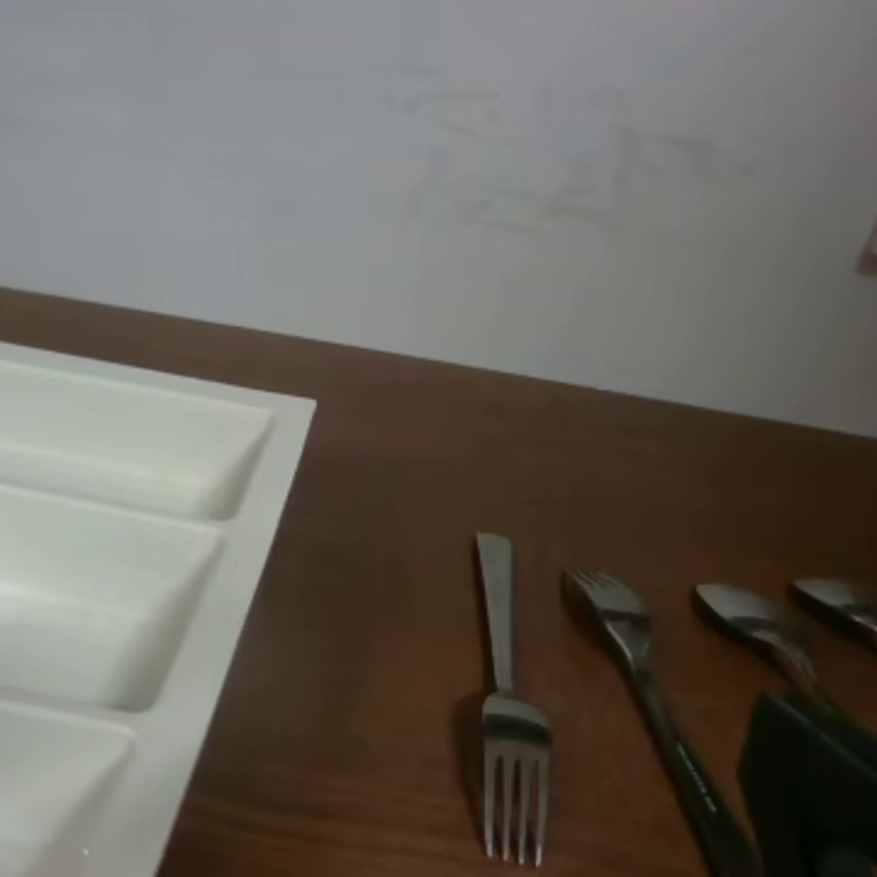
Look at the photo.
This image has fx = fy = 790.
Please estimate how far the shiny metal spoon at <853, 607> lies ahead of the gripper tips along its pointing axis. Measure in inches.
About 10.5 inches
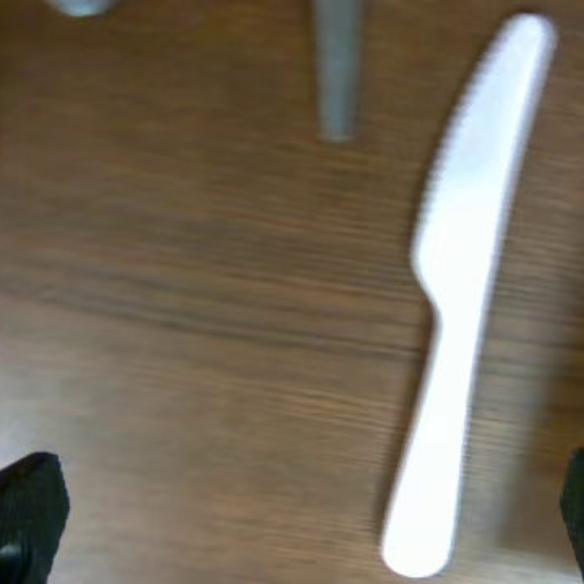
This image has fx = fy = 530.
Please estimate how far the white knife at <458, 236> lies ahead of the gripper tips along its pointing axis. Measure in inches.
About 2.9 inches
